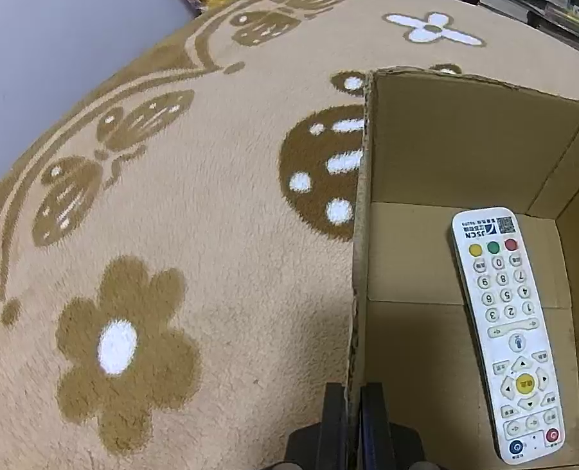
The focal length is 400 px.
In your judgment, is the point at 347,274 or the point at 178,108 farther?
the point at 178,108

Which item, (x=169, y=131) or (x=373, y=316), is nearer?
(x=373, y=316)

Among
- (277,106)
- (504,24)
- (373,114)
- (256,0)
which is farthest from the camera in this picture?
(256,0)

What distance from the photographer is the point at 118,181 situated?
0.313 m

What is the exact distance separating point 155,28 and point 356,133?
3.690 feet

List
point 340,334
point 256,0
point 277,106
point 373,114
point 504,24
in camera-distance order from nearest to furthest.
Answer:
1. point 373,114
2. point 340,334
3. point 277,106
4. point 504,24
5. point 256,0

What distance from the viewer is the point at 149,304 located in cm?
24.3

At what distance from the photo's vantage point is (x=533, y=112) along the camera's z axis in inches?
6.41

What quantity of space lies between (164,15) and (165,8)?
2.4 centimetres

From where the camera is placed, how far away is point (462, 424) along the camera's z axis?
17.7 cm

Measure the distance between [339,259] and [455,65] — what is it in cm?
24.0

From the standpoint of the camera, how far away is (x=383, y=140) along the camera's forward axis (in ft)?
0.666

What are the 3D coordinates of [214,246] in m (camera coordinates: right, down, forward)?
(-0.049, 0.007, 0.258)

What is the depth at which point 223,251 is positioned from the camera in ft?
0.833

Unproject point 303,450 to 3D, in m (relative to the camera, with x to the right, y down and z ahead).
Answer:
(0.002, 0.052, 0.087)

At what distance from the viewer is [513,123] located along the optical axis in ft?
0.565

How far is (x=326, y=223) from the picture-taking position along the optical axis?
0.252 meters

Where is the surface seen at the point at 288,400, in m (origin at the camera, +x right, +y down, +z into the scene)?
(-0.002, 0.087, 0.198)

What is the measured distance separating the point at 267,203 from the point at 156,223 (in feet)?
0.271

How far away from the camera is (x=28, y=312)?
0.259 meters

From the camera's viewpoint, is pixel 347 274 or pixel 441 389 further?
pixel 347 274

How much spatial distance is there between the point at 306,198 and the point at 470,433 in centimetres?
17.8

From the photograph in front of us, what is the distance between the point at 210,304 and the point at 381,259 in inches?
4.19
